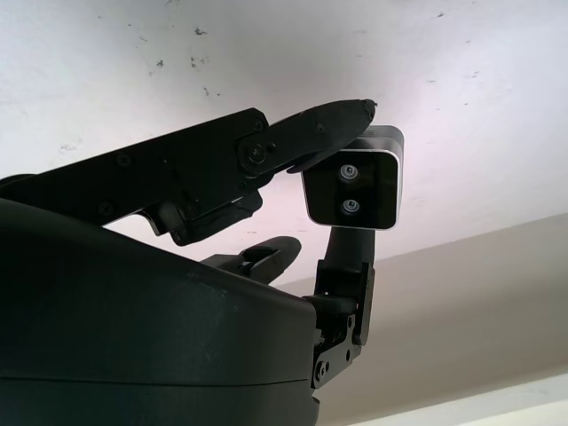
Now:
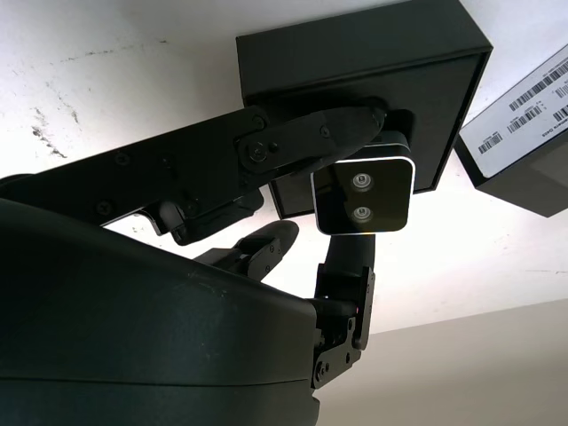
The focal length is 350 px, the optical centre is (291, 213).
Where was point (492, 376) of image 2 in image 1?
[509, 290]
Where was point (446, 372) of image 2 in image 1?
[464, 289]
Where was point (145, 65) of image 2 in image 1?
out of view
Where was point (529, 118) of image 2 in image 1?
out of view
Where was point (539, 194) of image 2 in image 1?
out of view
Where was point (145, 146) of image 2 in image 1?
on the gripper
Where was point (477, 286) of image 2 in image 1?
[519, 175]
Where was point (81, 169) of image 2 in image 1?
on the gripper
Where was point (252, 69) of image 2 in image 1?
out of view
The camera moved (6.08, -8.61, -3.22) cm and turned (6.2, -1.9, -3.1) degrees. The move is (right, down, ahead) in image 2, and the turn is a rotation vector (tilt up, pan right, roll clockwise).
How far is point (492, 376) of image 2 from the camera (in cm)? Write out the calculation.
Same point in image 1: (509, 290)
Lens distortion: small
With the camera's turn undone = (509, 290) rotated by (-6.2, 1.9, 3.1) degrees = (527, 346)
Shift in x = 527 - 492 = 35 px
Pixels from centre = 527 - 291 = 236 px
Depth = (focal length * move right - pixels from centre * move ahead) / shift = (350 * 6.08 - 236 * (-3.22)) / 35 = (2128 - (-759.92)) / 35 = 2887.92 / 35 = 82.5 cm
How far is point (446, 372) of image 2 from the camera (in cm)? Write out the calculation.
Same point in image 1: (464, 289)
Lens distortion: small
With the camera's turn undone = (464, 289) rotated by (-6.2, 1.9, 3.1) degrees = (479, 342)
Shift in x = 479 - 446 = 33 px
Pixels from centre = 479 - 291 = 188 px
Depth = (focal length * move right - pixels from centre * move ahead) / shift = (350 * 6.08 - 188 * (-3.22)) / 33 = (2128 - (-605.36)) / 33 = 2733.36 / 33 = 82.8 cm
